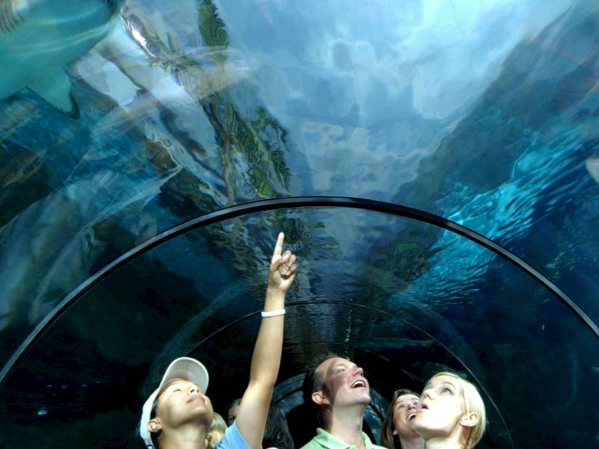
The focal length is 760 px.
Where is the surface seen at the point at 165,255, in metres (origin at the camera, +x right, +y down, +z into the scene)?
(-1.30, 0.31, 7.50)

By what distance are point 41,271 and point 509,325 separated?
15.3 ft

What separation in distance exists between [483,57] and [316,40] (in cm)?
110

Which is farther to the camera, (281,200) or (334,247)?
(334,247)

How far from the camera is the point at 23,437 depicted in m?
7.33

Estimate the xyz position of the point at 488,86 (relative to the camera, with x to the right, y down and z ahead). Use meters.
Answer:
(1.31, -0.96, 5.27)

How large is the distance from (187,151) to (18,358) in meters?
2.17

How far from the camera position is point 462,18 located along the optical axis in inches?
186

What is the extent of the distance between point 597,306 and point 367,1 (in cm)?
347

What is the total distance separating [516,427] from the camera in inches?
349

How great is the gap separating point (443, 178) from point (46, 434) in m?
4.75

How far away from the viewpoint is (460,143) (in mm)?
5875

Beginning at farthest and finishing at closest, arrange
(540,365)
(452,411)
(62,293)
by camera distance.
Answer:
(540,365)
(62,293)
(452,411)

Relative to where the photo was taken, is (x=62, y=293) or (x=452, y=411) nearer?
(x=452, y=411)

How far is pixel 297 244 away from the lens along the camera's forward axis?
798cm

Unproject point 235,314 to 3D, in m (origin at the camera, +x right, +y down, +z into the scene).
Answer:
(-0.82, 1.15, 9.74)

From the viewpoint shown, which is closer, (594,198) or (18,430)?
(594,198)

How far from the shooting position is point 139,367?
8999mm

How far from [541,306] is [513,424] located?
7.64 feet

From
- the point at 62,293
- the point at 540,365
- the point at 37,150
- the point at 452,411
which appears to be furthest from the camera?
the point at 540,365

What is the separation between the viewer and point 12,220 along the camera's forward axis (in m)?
5.67

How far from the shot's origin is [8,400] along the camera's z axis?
676 centimetres

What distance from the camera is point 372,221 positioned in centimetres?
730
